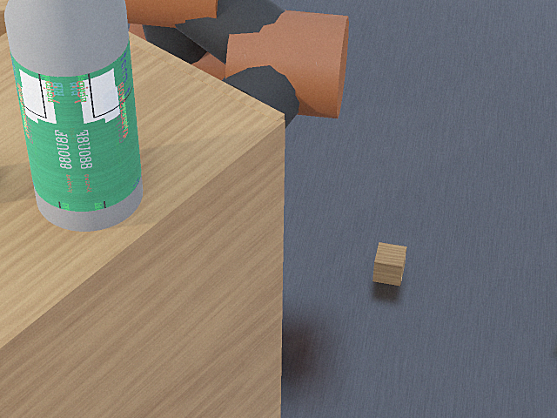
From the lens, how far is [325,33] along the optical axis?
47.70 inches

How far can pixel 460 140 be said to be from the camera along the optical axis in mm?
1523

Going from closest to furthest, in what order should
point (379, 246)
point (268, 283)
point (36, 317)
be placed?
point (36, 317)
point (268, 283)
point (379, 246)

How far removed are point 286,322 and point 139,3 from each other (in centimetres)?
35.9

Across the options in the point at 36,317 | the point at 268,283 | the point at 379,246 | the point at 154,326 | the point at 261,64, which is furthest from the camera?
the point at 379,246

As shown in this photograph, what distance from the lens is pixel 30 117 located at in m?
0.633

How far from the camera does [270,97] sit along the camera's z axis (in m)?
1.203

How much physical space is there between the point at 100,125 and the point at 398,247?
75.8cm

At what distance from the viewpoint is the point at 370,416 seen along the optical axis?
123.2 centimetres

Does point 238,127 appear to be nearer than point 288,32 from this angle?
Yes

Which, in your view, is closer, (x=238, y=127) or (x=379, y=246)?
(x=238, y=127)

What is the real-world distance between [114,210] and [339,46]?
1.878 ft

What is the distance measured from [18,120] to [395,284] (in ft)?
2.245

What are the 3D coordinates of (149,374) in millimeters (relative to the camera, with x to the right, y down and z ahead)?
(-77, 98, 754)

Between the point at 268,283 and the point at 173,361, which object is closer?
the point at 173,361

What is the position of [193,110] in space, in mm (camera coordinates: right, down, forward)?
(-50, -58, 751)

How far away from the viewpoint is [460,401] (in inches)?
49.06

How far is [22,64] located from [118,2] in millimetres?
55

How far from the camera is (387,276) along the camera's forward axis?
1.349m

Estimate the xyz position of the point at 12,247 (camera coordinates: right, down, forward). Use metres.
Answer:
(-0.140, 0.020, 0.669)

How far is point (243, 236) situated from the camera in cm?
76.9

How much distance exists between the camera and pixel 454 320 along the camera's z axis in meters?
1.321

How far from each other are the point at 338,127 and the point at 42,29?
0.966 meters
